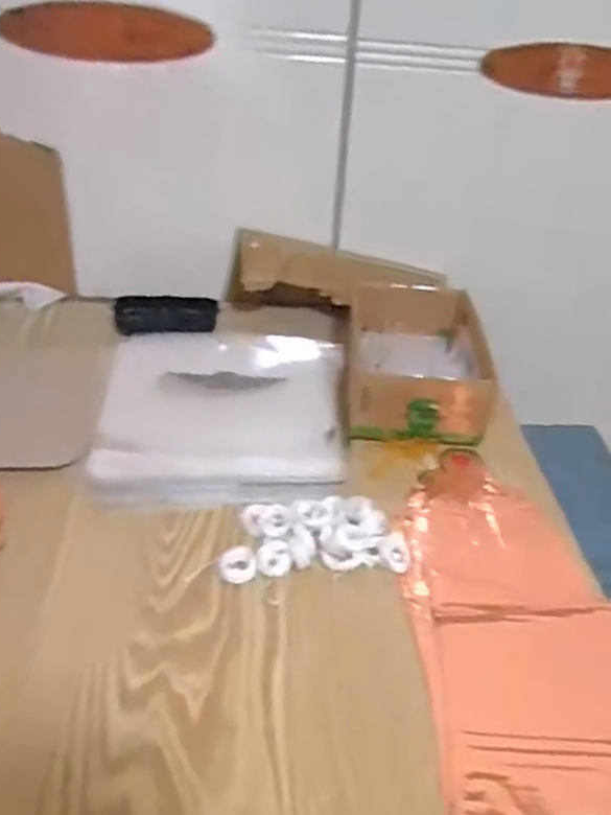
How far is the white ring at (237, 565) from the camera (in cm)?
53.0
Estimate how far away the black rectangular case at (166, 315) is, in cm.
78.5
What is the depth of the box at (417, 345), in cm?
72.5
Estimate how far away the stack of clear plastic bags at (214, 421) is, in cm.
69.0
